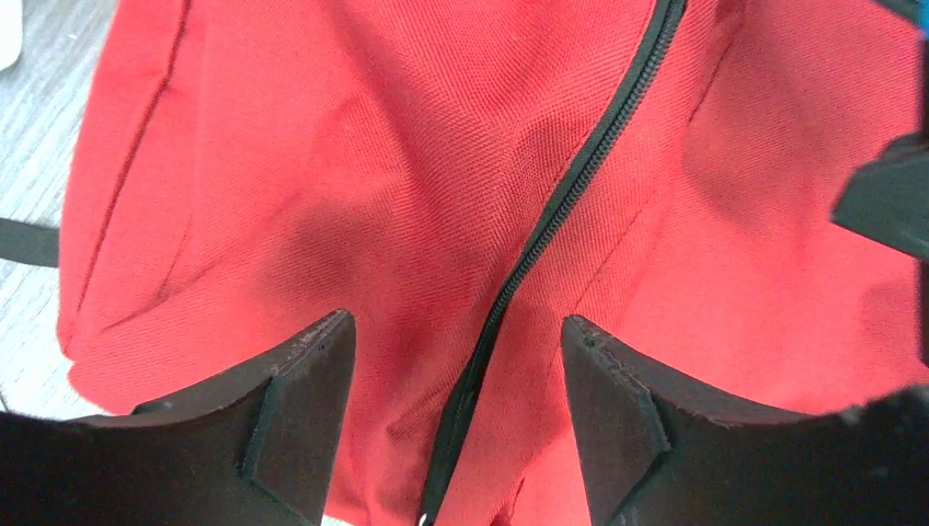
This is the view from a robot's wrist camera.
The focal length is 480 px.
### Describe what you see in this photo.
A piece of red fabric, which looks like a garment, is spread out on a light grey surface and fills most of the view. A black zipper runs along it at a slant. Two dark gripper fingers reach in from the bottom, and part of another dark object shows at the right edge.

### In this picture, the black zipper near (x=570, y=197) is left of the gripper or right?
right

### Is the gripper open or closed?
It is open.

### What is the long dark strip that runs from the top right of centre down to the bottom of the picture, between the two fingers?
It is a black zipper on the red fabric.

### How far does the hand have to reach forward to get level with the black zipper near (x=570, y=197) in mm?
20 millimeters

